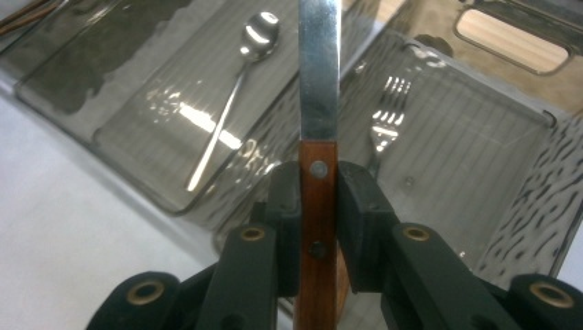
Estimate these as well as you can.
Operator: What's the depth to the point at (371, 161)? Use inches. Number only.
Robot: 10.0
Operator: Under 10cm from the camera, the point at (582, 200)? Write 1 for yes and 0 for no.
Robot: 0
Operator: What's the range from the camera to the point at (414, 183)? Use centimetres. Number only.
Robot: 24.7
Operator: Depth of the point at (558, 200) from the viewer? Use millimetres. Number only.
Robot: 185
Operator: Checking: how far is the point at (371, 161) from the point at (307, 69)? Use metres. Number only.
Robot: 0.180
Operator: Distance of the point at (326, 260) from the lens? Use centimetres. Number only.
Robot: 9.0
